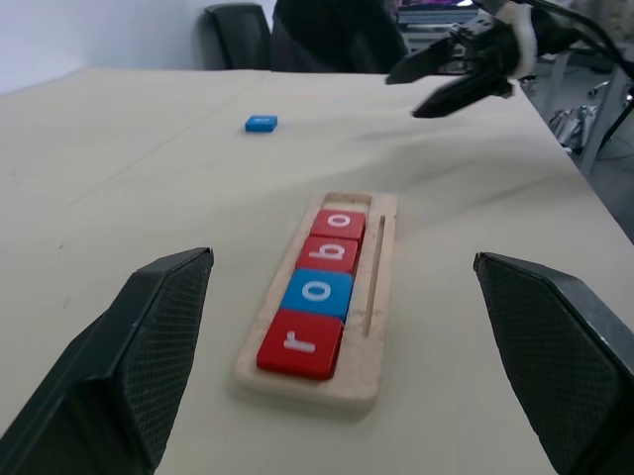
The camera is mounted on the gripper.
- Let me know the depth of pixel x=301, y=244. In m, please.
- Pixel x=301, y=244 is at a depth of 0.229 metres.
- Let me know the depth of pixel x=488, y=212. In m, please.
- Pixel x=488, y=212 is at a depth of 0.271 metres.
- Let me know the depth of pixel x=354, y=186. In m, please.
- Pixel x=354, y=186 is at a depth of 0.305 metres.
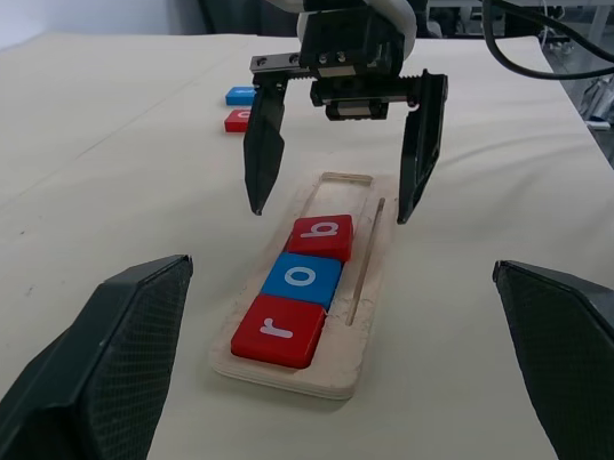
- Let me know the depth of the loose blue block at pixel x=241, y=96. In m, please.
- The loose blue block at pixel x=241, y=96 is at a depth of 0.433 metres.
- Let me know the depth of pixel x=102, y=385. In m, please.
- Pixel x=102, y=385 is at a depth of 0.060 metres.
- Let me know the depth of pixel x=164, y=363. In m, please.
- Pixel x=164, y=363 is at a depth of 0.081 metres.
